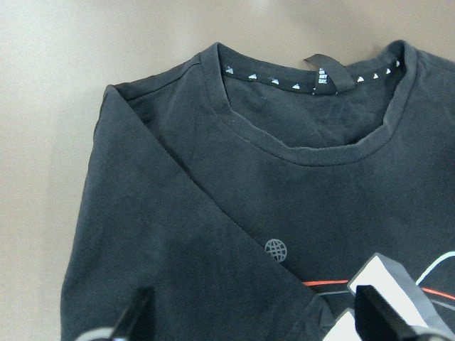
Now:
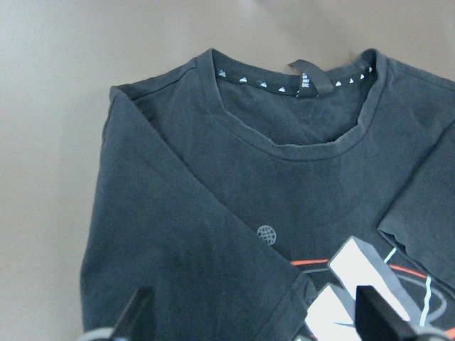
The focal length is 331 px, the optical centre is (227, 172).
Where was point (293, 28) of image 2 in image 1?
[310, 21]
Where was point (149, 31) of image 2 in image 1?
[153, 27]
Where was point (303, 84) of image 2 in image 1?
[320, 80]
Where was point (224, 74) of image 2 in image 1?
[231, 71]
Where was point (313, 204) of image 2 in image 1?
[331, 216]
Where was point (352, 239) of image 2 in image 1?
[376, 256]
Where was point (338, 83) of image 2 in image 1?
[361, 79]
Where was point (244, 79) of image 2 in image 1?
[254, 76]
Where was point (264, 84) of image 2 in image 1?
[276, 81]
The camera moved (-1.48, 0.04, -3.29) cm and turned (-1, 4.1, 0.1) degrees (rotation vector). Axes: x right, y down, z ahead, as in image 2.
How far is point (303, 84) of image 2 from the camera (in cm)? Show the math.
Same point in image 1: (320, 80)
Lens distortion: small
Corrected for the turn = (320, 80) rotated by (1, -4.1, -0.1) degrees = (295, 75)
Shift in y = 75 - 84 = -9 px, too small to triangulate
Depth by eye ~ 34.0 cm
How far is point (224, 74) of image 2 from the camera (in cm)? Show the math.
Same point in image 1: (231, 71)
Lens distortion: small
Corrected for the turn = (231, 71) rotated by (1, -4.1, -0.1) degrees = (207, 64)
Shift in x = 207 - 224 = -17 px
Pixels from centre = 207 - 227 = -20 px
Depth = (focal length * move right - pixels from centre * move ahead) / shift = (331 * (-1.48) - (-20) * (-3.29)) / (-17) = (-489.88 - 65.8) / (-17) = -555.68 / (-17) = 32.7 cm
